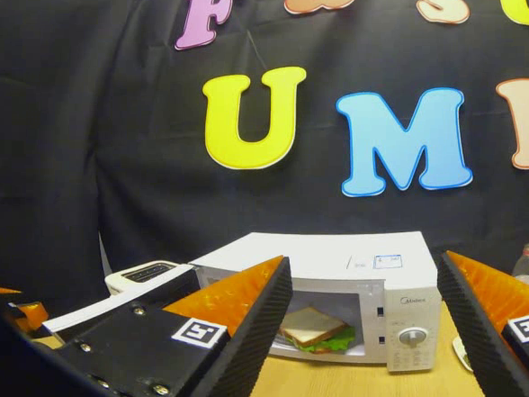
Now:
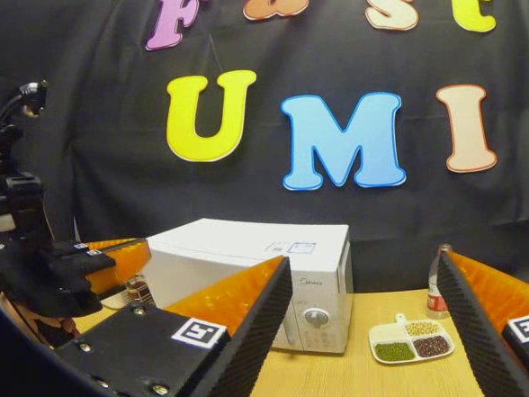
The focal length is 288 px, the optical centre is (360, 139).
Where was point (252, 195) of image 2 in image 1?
[307, 204]
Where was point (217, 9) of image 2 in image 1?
[253, 5]
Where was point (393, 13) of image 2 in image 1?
[444, 7]
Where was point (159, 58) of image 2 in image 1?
[191, 58]
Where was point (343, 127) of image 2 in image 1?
[405, 126]
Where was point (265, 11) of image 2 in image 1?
[310, 4]
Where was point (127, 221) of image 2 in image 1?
[163, 237]
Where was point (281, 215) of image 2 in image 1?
[342, 225]
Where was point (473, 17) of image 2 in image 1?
[522, 10]
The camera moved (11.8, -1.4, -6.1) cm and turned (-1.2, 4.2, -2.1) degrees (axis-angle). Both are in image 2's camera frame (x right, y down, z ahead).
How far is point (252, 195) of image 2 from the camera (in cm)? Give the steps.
Same point in image 1: (307, 204)
Lens distortion: too large to triangulate
Estimated depth ≈ 79.4 cm
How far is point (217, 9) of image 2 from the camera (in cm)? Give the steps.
Same point in image 1: (253, 5)
Lens distortion: too large to triangulate
Estimated depth ≈ 87.2 cm
